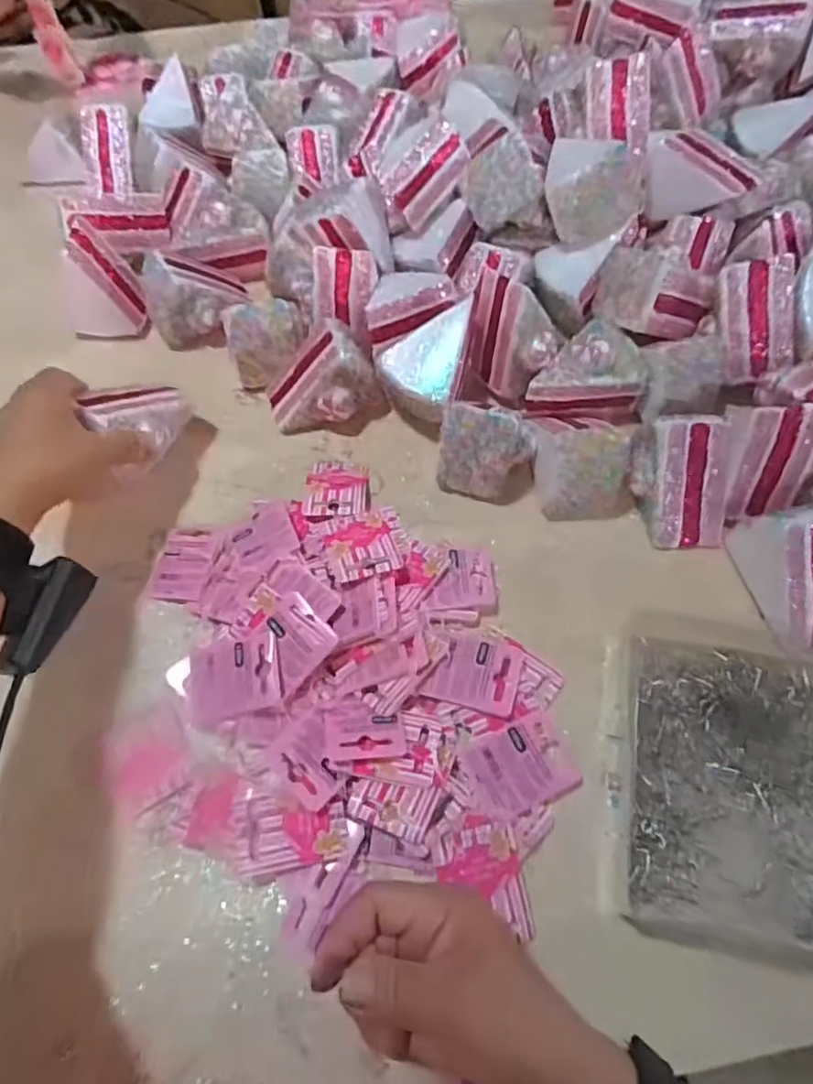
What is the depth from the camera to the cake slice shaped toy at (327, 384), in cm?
50.2
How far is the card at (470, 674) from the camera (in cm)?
39.7
